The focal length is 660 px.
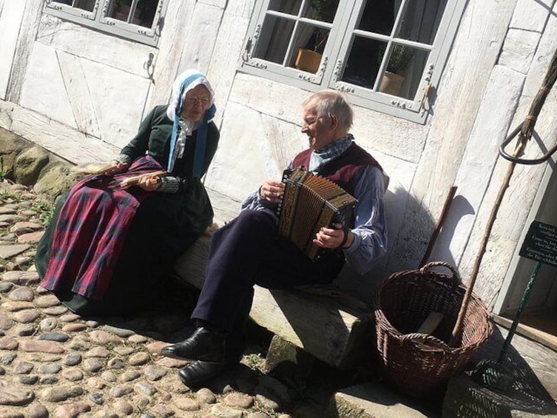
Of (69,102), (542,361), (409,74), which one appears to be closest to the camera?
(542,361)

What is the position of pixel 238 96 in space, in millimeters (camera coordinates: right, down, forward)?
(-297, -835, 4934)

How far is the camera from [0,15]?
22.1 ft

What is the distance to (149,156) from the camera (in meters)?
4.41

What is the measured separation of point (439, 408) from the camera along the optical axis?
3432 millimetres

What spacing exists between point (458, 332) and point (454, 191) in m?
0.85

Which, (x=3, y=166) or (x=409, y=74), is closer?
(x=409, y=74)

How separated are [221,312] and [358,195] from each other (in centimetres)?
100

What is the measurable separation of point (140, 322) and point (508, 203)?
2.27 meters

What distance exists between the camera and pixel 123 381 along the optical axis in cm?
339

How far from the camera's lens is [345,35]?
4.44m

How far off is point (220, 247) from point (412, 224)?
1.26 metres

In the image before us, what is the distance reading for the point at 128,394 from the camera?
3.28 meters

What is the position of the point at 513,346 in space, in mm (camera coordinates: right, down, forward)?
(1281, 749, 3639)

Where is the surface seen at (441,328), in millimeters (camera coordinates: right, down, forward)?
(909, 670, 3728)

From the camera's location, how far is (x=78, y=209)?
4128 mm

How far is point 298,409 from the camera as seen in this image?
136 inches

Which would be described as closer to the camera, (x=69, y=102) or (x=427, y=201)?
(x=427, y=201)

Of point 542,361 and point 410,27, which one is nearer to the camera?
point 542,361

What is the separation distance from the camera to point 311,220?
3.47m

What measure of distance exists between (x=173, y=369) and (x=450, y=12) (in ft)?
8.70

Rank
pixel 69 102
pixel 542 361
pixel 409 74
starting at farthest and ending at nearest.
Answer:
1. pixel 69 102
2. pixel 409 74
3. pixel 542 361

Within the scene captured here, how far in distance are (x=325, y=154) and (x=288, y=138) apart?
0.89 meters
